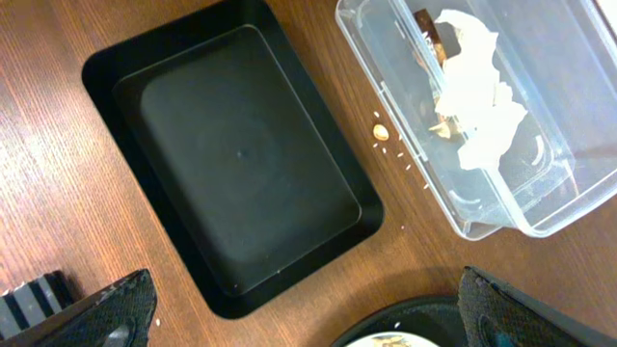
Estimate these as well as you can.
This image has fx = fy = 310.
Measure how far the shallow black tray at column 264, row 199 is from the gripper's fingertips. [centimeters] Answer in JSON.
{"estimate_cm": 23.8}
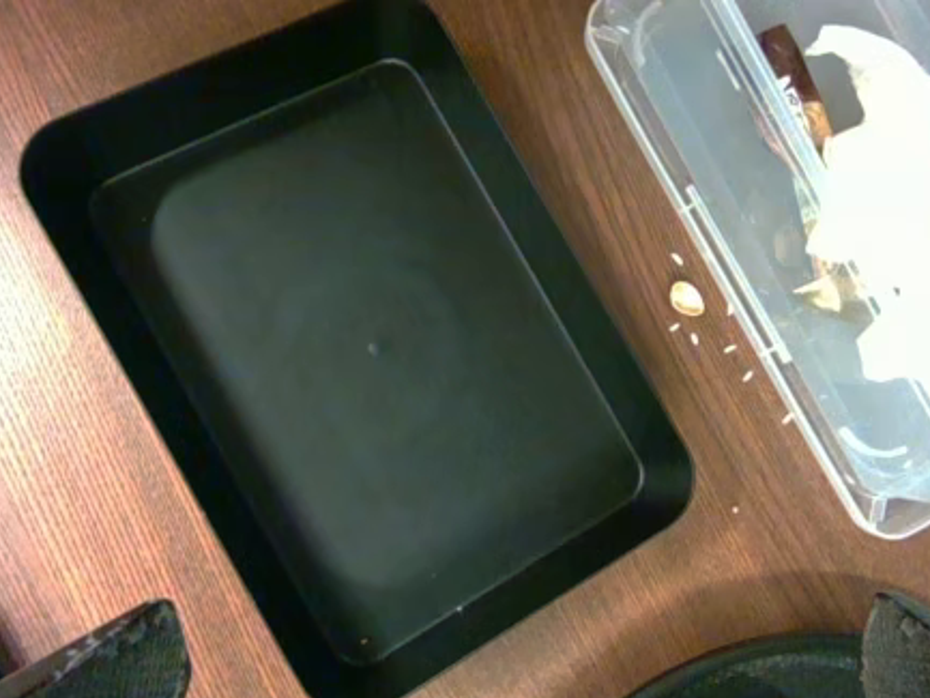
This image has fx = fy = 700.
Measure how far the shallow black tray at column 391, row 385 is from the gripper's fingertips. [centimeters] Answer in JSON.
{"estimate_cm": 24.5}
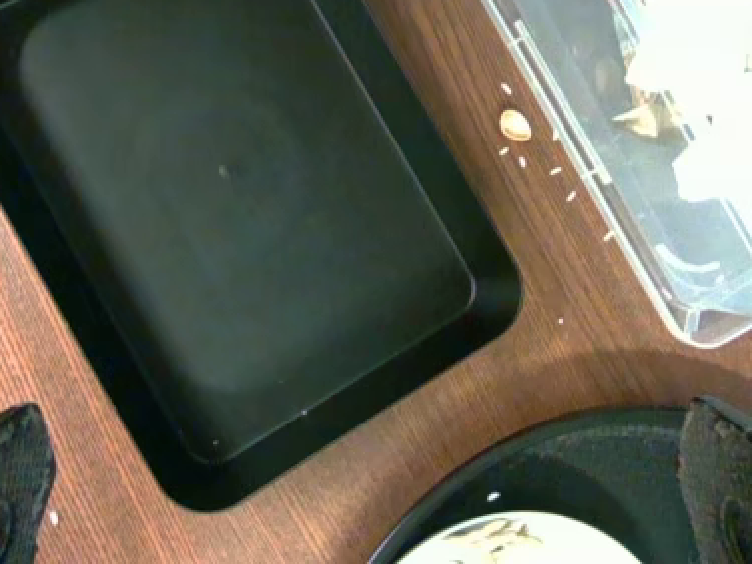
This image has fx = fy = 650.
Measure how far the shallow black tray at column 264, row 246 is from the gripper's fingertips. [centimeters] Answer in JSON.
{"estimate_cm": 24.1}
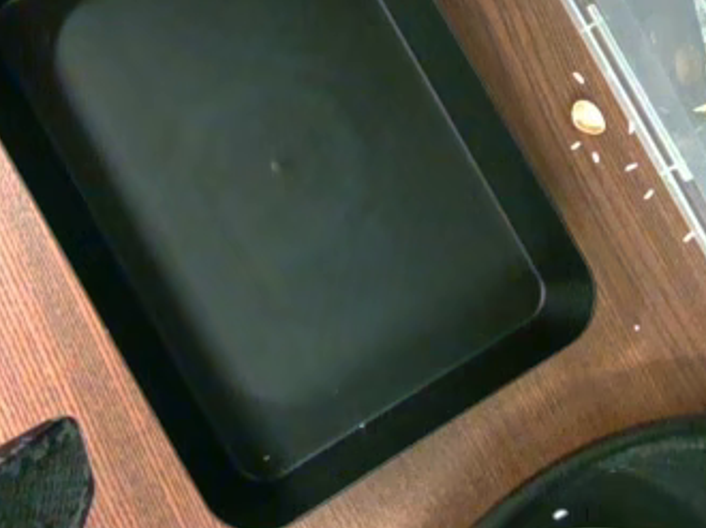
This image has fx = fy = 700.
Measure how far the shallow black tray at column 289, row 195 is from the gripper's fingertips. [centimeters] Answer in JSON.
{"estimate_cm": 24.7}
